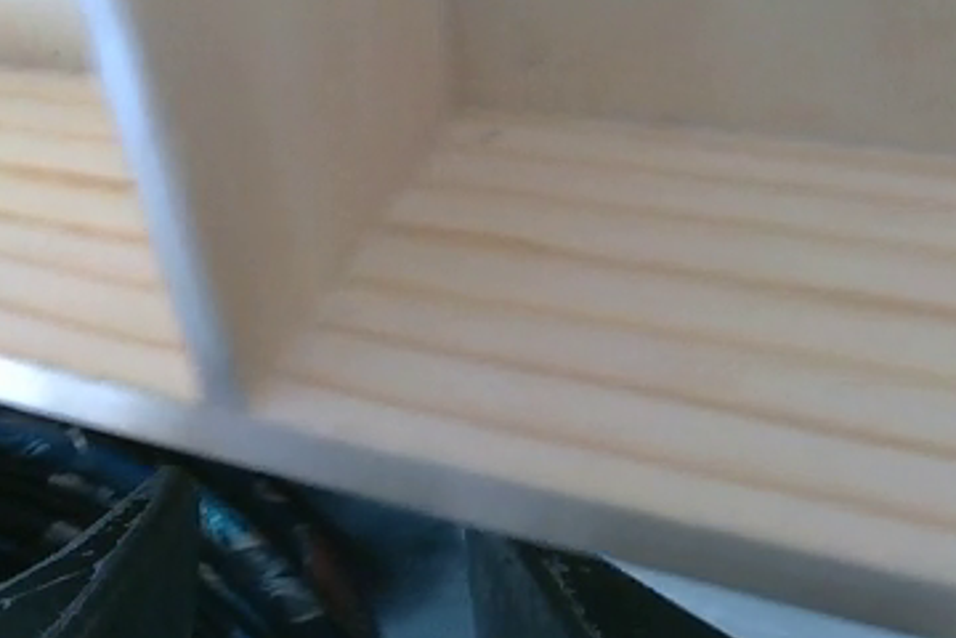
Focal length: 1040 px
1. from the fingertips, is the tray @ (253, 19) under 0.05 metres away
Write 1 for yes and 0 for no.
0
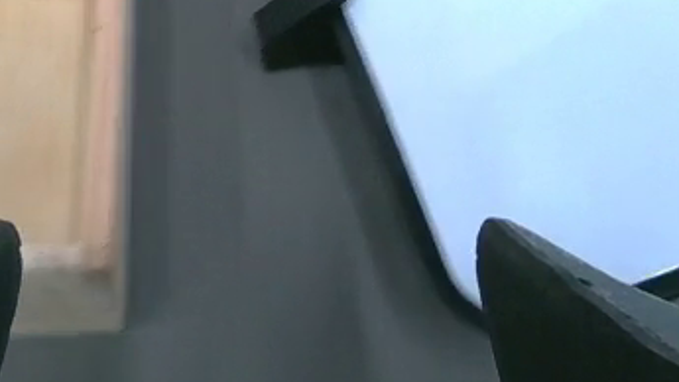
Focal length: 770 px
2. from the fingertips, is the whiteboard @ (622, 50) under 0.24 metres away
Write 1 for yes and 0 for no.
1
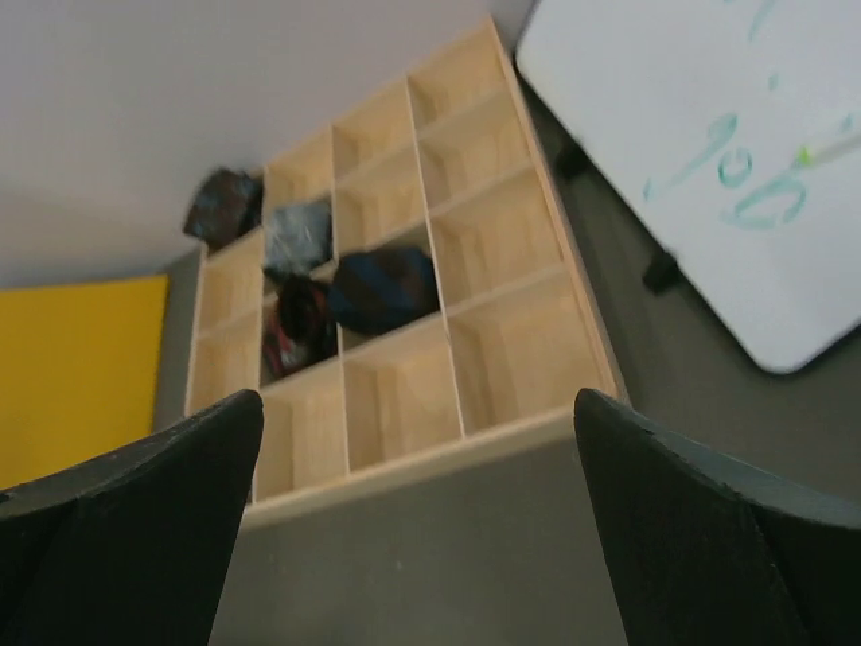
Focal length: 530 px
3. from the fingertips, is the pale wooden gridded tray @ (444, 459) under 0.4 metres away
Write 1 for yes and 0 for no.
1
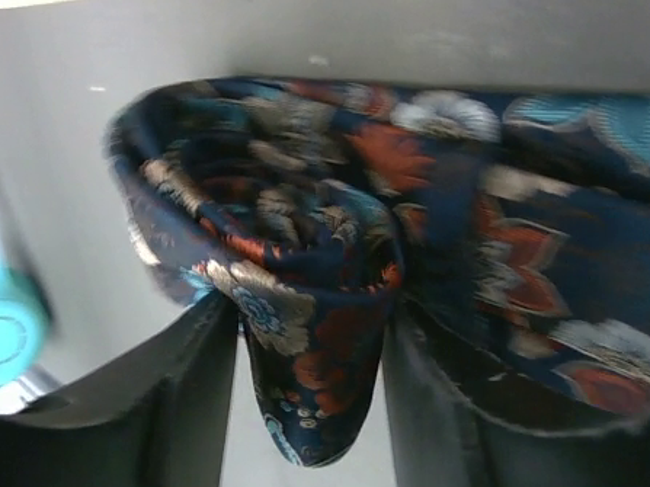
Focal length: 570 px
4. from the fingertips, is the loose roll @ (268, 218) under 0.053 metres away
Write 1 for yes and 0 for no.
1
